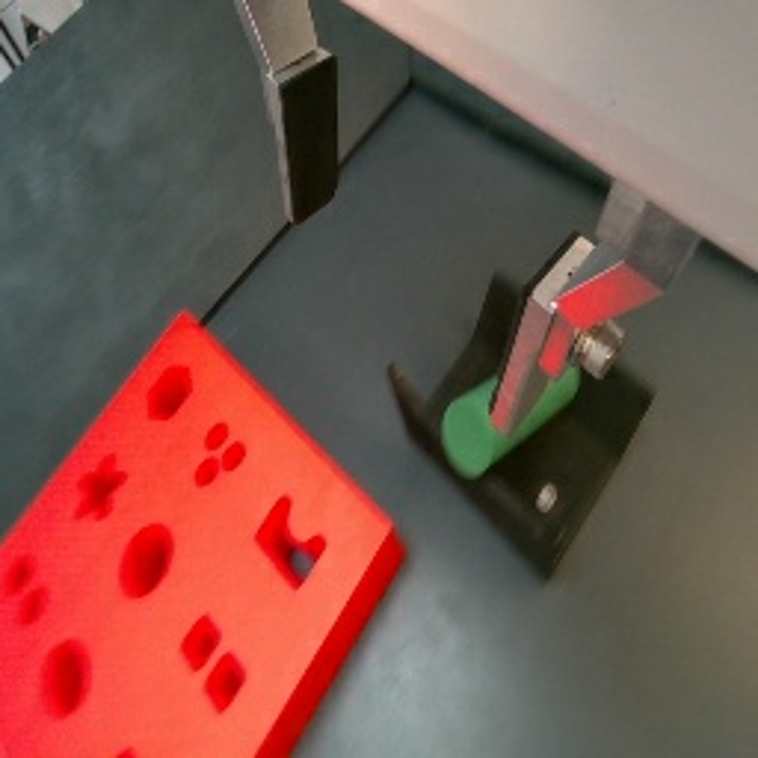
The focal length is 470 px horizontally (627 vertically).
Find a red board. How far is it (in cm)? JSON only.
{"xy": [196, 575], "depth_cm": 29.0}
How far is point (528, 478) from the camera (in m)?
0.305
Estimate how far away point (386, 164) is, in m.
0.457
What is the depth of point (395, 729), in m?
0.276
